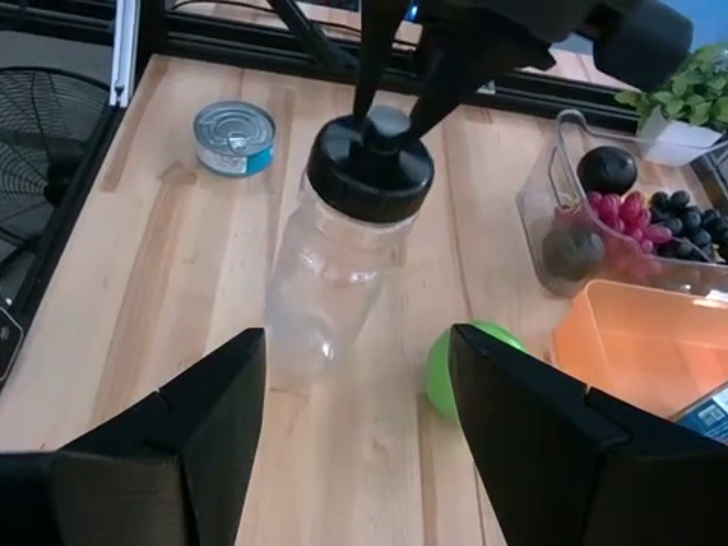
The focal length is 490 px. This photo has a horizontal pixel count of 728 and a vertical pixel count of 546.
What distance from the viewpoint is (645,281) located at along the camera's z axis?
46.8cm

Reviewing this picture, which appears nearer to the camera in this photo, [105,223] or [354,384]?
[354,384]

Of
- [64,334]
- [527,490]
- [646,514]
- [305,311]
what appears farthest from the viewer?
[64,334]

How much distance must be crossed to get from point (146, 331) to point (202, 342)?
0.047 meters

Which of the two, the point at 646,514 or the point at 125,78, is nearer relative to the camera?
the point at 646,514

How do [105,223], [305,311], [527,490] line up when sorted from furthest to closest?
[105,223], [305,311], [527,490]

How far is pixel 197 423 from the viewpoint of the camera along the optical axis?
63 mm

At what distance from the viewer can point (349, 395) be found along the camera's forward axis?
1.322ft

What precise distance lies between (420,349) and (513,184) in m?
0.264

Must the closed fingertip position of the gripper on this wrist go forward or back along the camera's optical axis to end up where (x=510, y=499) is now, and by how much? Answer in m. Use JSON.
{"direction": "back", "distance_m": 0.026}

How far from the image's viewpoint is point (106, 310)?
15.52 inches

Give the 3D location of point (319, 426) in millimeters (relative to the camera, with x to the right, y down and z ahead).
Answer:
(-35, 120, 383)

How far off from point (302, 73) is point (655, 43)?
499mm

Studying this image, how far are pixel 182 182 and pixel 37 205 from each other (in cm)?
87.9

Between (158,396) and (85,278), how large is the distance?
396 mm

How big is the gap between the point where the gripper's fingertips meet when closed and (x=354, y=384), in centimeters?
30.9

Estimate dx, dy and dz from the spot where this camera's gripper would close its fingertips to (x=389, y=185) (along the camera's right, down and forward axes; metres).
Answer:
(0.011, -0.061, 0.137)

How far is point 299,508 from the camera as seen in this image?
0.346 meters

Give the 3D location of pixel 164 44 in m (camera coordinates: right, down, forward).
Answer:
(-0.249, -0.285, 0.592)

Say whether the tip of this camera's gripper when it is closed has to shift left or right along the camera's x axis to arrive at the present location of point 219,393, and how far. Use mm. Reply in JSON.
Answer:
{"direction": "left", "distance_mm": 23}

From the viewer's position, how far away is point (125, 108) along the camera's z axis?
531mm

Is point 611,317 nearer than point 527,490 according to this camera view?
No

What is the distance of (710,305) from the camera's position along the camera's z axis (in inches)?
18.31

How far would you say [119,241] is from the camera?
43.3cm

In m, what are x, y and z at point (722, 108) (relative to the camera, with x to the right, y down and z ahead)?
(0.397, -0.183, 0.577)

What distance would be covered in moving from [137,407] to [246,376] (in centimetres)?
2.0

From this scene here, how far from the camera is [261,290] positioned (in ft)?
1.439
